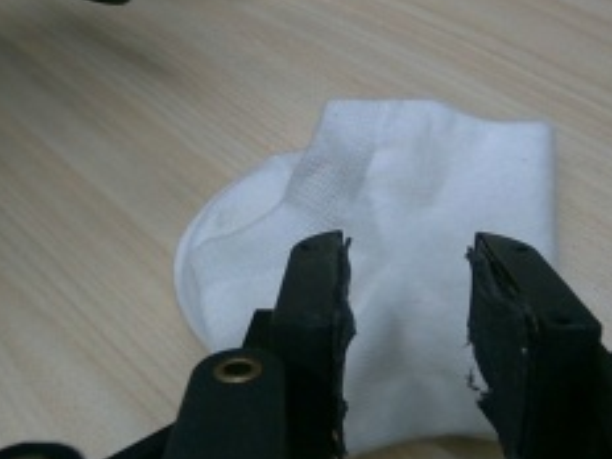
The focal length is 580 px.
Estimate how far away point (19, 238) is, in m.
0.16
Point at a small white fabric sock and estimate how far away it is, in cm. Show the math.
Location: (415, 175)
Opposite edges: (364, 101), (364, 449)
Size in the image = 449 − 101 = 348 px
Real size ≈ 8.4 cm
Depth = focal length × real size ÷ size in the image = 580 × 8.4 ÷ 348 = 14.0 cm
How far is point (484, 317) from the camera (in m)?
0.08
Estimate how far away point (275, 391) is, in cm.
6.5
